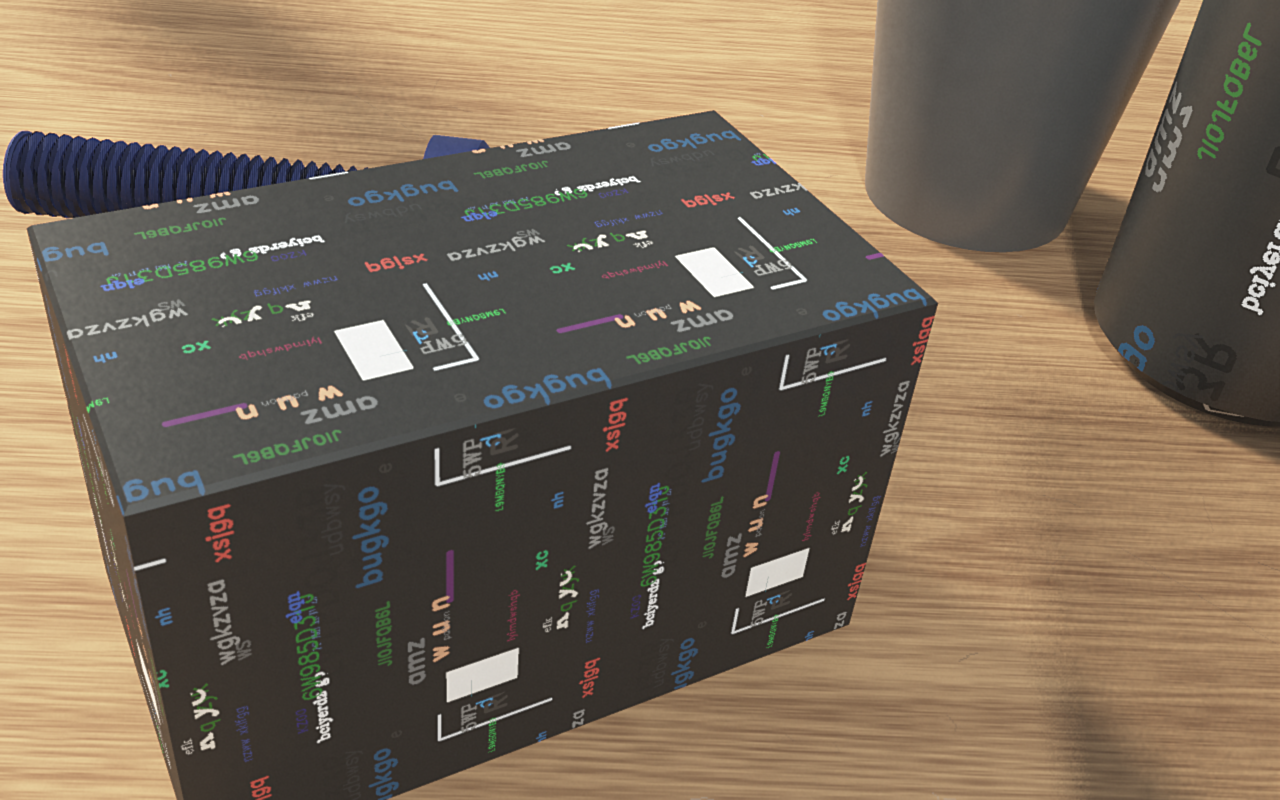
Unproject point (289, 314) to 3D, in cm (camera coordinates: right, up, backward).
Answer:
(-4.8, 1.2, -18.3)

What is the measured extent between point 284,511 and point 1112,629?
0.16m

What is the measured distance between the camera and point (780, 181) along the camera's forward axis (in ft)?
0.74

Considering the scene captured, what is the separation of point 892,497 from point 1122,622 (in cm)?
5.1

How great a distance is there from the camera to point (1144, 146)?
41.7 cm

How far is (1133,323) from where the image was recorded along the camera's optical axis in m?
0.31

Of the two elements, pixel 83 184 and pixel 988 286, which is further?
pixel 988 286

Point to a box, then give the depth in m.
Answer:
[473,444], 0.172 m

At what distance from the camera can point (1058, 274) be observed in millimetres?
352

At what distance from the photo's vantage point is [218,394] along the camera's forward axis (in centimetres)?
16.9

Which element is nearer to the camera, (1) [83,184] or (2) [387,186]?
(2) [387,186]

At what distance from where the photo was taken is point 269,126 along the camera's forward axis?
0.38 meters

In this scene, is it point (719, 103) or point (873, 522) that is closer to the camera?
point (873, 522)

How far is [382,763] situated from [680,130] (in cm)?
11.9

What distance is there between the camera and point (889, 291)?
0.20 m

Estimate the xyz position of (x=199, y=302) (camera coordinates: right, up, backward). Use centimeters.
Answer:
(-6.1, 1.4, -18.4)

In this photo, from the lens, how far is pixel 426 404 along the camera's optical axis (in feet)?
0.56

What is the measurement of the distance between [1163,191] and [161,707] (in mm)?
232
